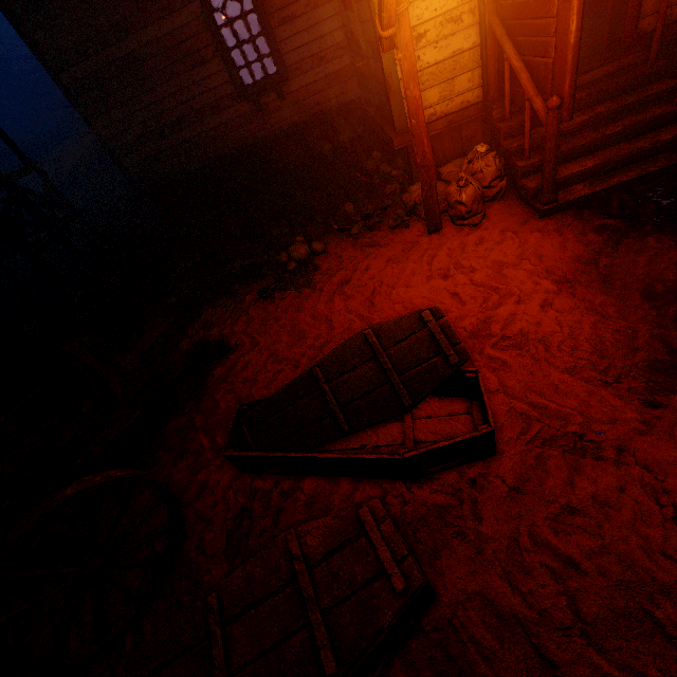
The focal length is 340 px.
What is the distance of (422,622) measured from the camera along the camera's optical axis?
1818 millimetres

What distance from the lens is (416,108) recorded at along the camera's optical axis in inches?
140

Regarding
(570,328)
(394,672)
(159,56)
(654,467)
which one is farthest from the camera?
(159,56)

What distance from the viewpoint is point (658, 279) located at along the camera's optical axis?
2.84 metres

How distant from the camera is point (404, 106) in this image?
451cm

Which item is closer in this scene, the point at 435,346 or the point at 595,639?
the point at 595,639

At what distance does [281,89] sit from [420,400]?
316 inches

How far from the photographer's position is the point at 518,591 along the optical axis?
1795 mm

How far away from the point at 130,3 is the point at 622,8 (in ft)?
26.5

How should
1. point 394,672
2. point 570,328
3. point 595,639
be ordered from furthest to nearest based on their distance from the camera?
point 570,328 → point 394,672 → point 595,639

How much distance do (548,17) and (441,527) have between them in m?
4.43

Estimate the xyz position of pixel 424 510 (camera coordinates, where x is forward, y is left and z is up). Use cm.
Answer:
(221, -56, -112)

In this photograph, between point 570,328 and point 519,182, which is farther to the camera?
point 519,182

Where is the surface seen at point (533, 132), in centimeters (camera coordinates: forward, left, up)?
(412, -237, 250)

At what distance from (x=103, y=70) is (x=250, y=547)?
9470 mm

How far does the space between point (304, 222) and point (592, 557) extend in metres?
5.72

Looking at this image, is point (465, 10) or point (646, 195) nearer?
point (646, 195)

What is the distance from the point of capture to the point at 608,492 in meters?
1.93

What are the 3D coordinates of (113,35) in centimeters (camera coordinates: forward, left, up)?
(671, 445, 600)

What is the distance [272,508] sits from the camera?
2.57 metres

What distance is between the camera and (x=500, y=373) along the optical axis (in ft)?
8.93

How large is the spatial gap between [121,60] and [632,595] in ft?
34.7

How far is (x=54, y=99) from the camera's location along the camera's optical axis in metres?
30.4
